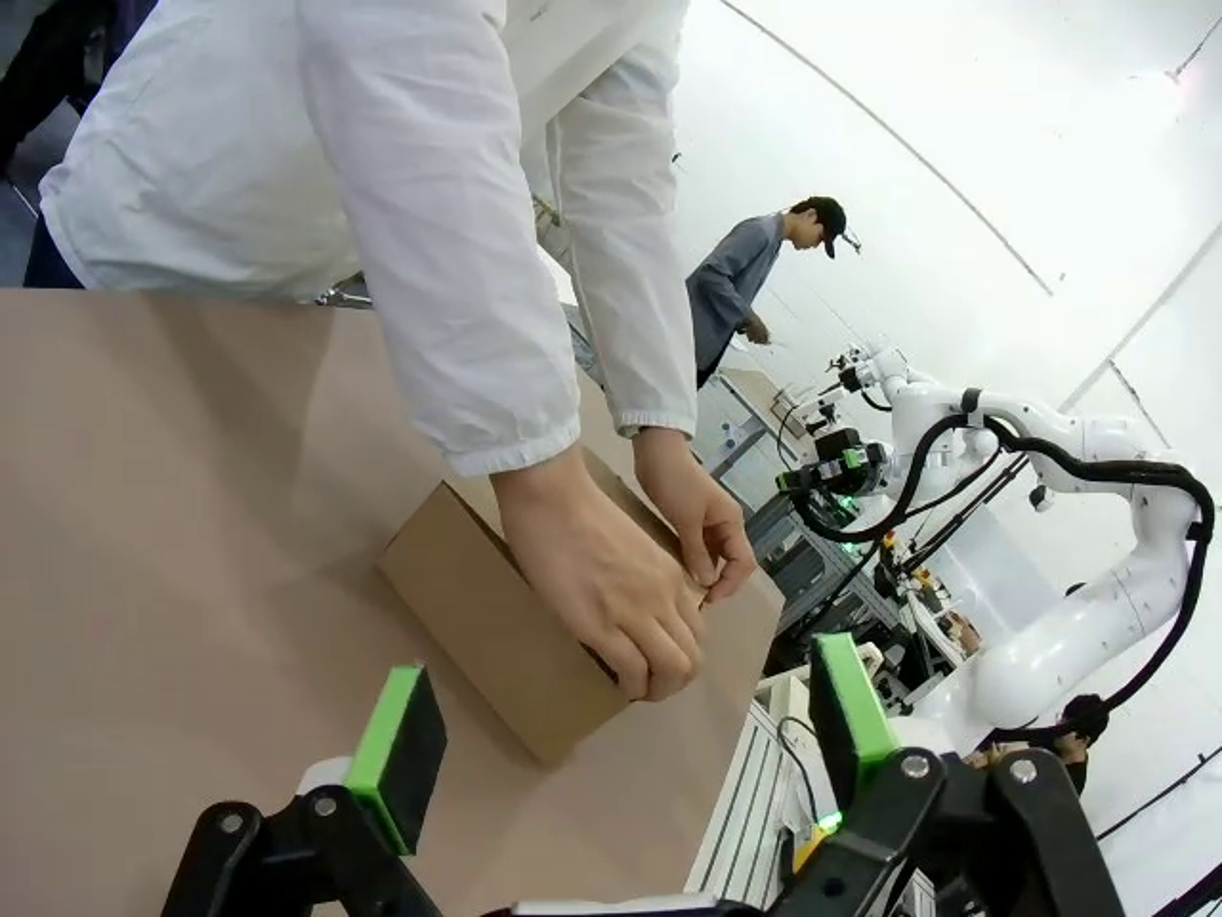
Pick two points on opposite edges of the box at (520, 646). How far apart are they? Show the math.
Real size ≈ 18.0 cm
Edges: (422, 506), (584, 738)
Size in pixels = √((584 - 422)² + (738 - 506)²) = 283 px
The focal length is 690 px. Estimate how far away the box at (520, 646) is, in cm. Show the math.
Depth = focal length × real size / size in pixels = 690 × 18.0 / 283 = 43.9 cm
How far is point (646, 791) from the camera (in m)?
0.48
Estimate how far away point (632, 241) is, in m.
0.57
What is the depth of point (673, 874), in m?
0.43
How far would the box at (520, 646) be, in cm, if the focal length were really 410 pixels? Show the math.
Depth = focal length × real size / size in pixels = 410 × 18.0 / 283 = 26.1 cm
